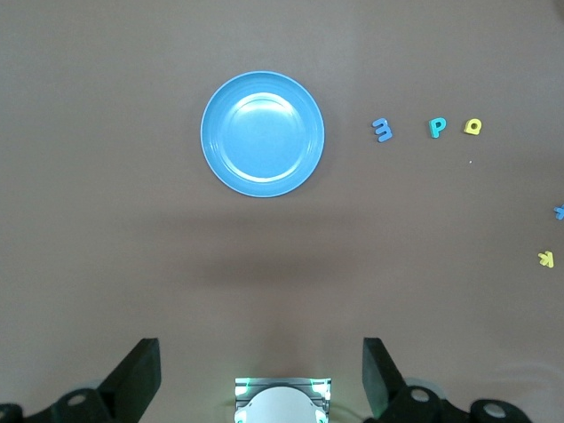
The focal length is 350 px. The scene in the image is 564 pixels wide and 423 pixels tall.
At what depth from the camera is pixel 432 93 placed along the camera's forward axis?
0.571 meters

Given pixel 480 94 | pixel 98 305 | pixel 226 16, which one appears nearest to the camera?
pixel 226 16

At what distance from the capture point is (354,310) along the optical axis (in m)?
0.657

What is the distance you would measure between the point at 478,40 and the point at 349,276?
1.482 ft

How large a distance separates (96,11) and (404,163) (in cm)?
54.5

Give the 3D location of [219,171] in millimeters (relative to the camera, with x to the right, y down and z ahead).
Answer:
(-102, -65, 567)

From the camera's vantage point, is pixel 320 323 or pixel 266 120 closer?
pixel 266 120

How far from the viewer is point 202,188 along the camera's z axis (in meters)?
0.590

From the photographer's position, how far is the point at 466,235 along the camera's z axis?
0.631 meters

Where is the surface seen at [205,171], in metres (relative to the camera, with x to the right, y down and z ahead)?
(-0.129, -0.067, 0.584)

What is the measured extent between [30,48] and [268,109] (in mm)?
375

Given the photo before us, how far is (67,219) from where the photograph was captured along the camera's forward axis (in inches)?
23.32

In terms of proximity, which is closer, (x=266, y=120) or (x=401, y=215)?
(x=266, y=120)

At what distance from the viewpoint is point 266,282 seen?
63.5 centimetres

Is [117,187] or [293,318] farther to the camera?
[293,318]

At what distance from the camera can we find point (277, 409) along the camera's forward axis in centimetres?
64.5

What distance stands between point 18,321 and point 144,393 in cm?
67.2

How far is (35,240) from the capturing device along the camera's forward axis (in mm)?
598

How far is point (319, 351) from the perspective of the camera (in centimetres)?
67.5

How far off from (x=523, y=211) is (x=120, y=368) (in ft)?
2.344

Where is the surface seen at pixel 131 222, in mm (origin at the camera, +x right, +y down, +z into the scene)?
(-263, 19, 599)

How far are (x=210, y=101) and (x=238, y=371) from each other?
510 mm

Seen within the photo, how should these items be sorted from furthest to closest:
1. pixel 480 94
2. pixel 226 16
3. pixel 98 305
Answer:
pixel 98 305 > pixel 480 94 > pixel 226 16
